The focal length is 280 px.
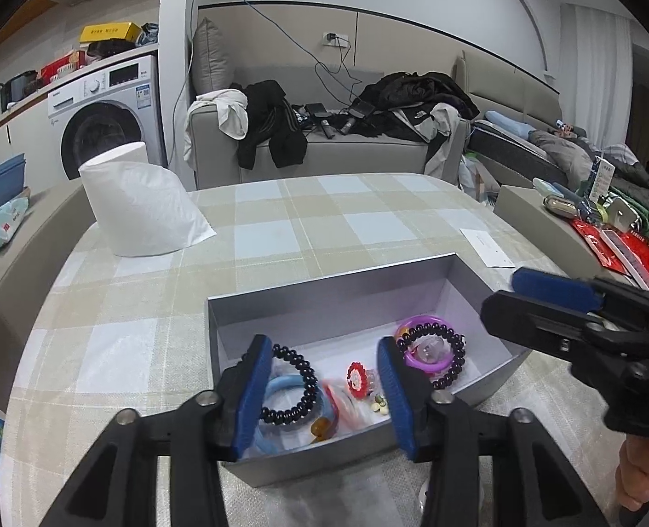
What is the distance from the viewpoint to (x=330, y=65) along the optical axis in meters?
1.46

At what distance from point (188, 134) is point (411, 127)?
102.8 centimetres

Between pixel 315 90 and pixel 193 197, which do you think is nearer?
pixel 193 197

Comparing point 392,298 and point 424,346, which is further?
point 392,298

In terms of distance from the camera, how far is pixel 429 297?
0.716 ft

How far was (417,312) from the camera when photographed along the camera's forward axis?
22.4 centimetres

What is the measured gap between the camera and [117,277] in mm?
254

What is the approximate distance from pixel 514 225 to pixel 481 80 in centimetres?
208.1

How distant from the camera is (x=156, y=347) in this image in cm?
19.1

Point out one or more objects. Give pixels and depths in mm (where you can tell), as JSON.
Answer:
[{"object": "small red ring", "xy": [358, 378]}, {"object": "white tissue roll", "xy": [139, 205], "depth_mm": 263}, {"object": "grey open box", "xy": [332, 302], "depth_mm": 187}, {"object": "black bead bracelet", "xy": [293, 389]}]

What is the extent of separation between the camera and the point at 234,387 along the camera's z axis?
81 mm

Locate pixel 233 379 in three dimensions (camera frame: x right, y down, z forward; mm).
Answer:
(-31, 39, 86)

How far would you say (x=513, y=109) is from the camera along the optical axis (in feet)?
6.00

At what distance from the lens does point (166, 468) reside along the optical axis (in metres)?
0.12

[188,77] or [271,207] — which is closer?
[271,207]

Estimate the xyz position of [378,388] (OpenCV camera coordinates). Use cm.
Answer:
(3.7, 8.3, 17.4)

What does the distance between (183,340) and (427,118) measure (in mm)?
1422

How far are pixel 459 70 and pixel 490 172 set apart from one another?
858mm
